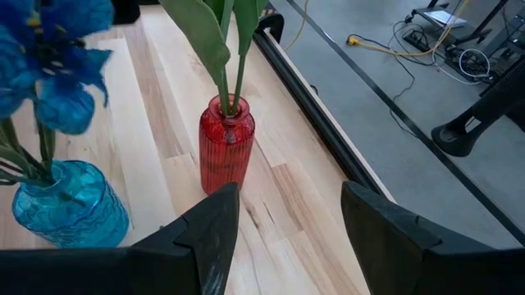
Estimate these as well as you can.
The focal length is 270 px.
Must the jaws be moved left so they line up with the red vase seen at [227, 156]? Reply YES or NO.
YES
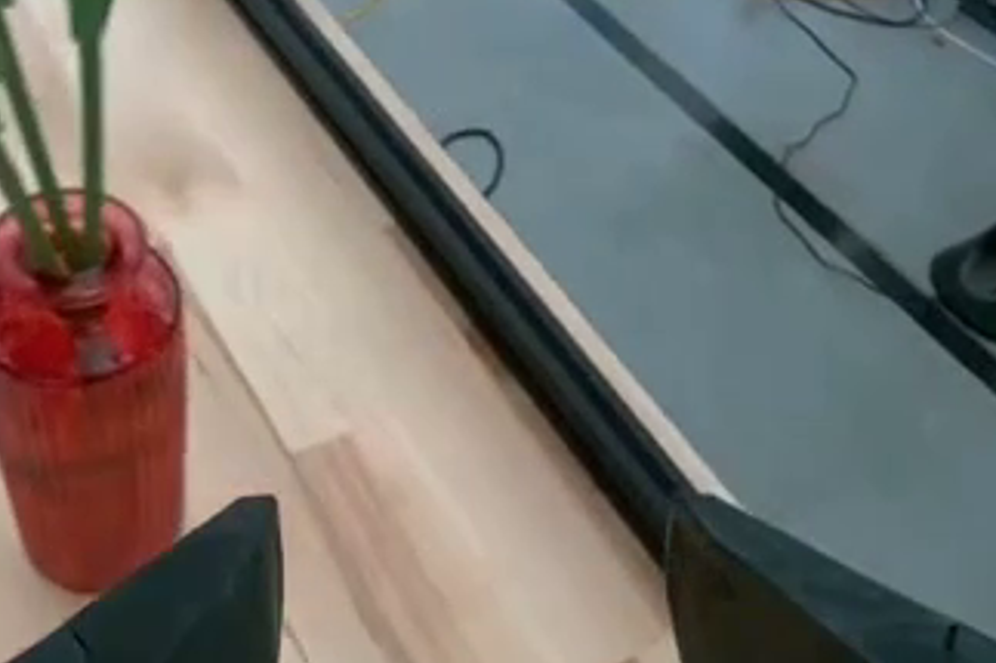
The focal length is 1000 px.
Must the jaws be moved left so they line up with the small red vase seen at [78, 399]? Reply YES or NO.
YES
